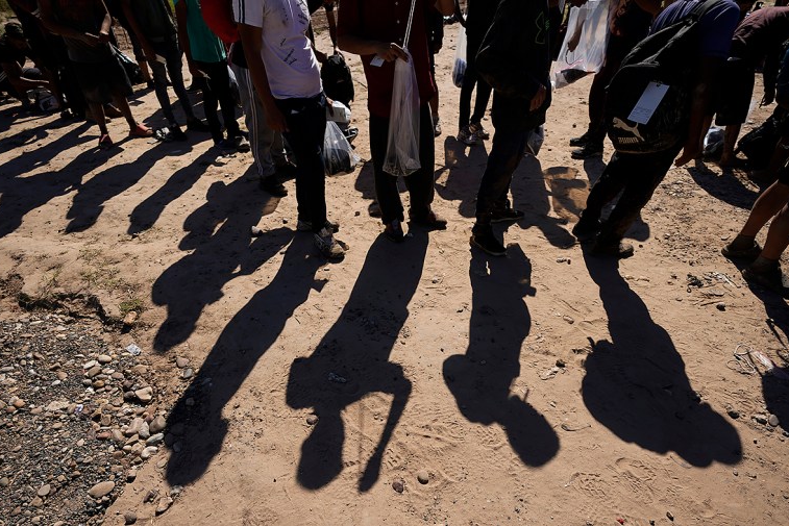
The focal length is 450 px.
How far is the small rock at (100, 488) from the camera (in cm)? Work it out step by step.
Edges: (89, 496), (115, 482)
True span ≈ 13.4 cm
Span in the image = √((115 − 89)² + (496 − 482)²) = 30 px
Depth = focal length × true span ÷ span in the image = 450 × 13.4 ÷ 30 = 201.0 cm
